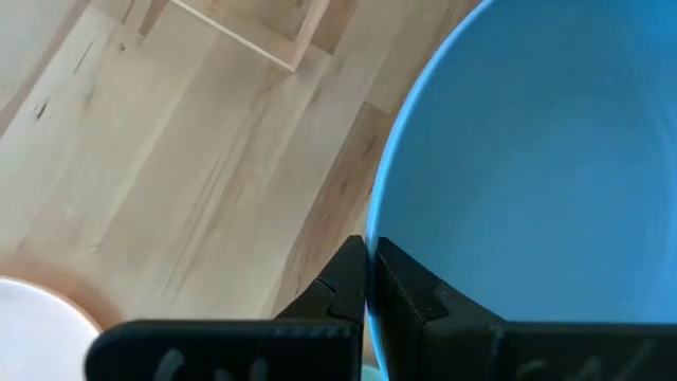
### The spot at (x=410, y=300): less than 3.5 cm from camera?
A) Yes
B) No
B) No

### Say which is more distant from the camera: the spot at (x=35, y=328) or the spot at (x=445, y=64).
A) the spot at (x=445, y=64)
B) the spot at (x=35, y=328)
B) the spot at (x=35, y=328)

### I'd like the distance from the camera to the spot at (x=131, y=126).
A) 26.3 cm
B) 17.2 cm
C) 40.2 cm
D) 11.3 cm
A) 26.3 cm

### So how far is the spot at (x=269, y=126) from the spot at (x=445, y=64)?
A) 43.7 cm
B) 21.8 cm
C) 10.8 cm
B) 21.8 cm

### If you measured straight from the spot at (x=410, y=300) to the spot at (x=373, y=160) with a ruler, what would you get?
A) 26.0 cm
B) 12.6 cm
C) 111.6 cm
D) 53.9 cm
A) 26.0 cm

